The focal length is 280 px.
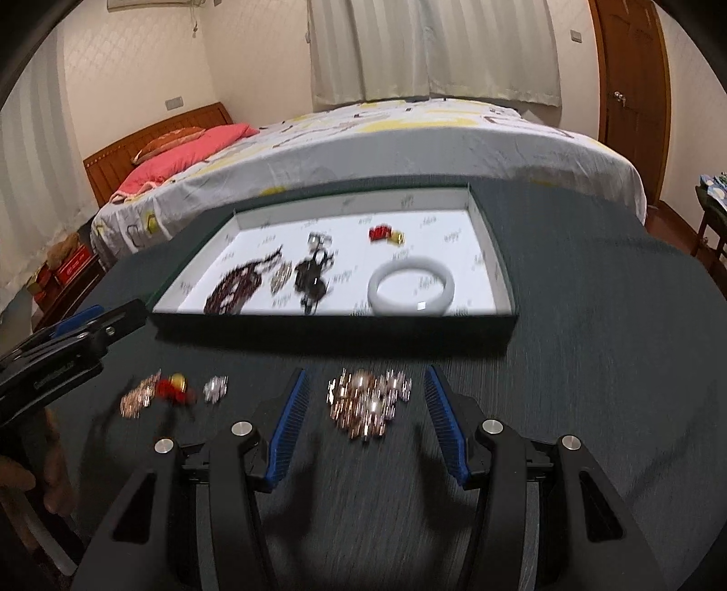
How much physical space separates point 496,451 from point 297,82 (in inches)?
88.12

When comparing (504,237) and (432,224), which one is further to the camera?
(432,224)

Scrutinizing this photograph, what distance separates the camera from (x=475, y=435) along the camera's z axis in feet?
0.229

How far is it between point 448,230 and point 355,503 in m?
0.260

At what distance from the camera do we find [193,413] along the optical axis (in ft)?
0.547

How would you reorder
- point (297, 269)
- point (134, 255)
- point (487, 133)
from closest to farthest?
point (297, 269) → point (487, 133) → point (134, 255)

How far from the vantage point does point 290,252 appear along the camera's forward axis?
29.9 cm

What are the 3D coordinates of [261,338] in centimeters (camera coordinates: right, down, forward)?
(-8.1, 2.6, 20.1)

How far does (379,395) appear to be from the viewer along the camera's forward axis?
15.1 cm

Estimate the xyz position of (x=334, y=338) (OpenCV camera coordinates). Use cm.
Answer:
(-2.2, 2.2, 18.4)

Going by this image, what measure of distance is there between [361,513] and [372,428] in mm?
48

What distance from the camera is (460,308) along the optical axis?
7.87 inches

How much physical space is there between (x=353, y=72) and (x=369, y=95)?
0.673 ft

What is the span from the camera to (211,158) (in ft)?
3.266

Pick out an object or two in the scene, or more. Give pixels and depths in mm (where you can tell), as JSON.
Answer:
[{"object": "red-gold charm", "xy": [385, 234], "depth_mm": 281}, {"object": "dark red bead string", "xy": [234, 289]}, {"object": "white bangle", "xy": [411, 287]}, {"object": "shallow white-lined tray", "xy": [493, 259], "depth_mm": 206}, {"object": "rose-gold chain", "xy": [139, 398]}]

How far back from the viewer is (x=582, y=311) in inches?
6.90

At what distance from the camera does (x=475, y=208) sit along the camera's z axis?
0.266 meters

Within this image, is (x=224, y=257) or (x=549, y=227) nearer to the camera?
(x=549, y=227)
